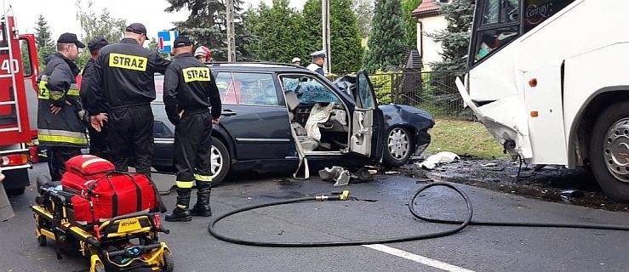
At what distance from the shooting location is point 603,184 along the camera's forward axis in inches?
276

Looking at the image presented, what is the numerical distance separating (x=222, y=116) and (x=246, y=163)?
720 millimetres

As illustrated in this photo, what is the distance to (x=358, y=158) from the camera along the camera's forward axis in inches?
367

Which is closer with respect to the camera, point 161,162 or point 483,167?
point 161,162

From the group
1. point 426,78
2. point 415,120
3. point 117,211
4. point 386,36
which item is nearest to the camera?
point 117,211

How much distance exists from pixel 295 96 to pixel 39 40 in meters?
44.1

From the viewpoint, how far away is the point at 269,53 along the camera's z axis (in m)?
29.4

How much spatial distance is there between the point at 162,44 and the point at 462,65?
8.17 m

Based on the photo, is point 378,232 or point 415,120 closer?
point 378,232

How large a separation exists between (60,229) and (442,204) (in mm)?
4045

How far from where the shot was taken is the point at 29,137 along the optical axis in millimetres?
7133

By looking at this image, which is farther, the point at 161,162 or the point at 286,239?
the point at 161,162

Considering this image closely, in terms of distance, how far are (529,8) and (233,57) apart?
11946mm

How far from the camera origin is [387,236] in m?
5.74

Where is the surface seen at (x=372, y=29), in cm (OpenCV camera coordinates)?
(251, -462, 2752)

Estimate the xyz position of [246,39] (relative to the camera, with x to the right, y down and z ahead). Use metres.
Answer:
(-2.90, -4.12, 27.09)

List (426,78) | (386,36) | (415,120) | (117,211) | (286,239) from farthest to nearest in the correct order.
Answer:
(386,36), (426,78), (415,120), (286,239), (117,211)

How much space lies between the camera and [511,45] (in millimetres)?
7758

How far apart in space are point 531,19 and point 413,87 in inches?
426

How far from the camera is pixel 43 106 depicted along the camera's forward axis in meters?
7.24

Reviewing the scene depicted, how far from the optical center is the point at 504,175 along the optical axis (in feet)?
29.8

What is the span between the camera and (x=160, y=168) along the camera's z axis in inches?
338

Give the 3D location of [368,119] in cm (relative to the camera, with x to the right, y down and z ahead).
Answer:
(75, -23, 885)
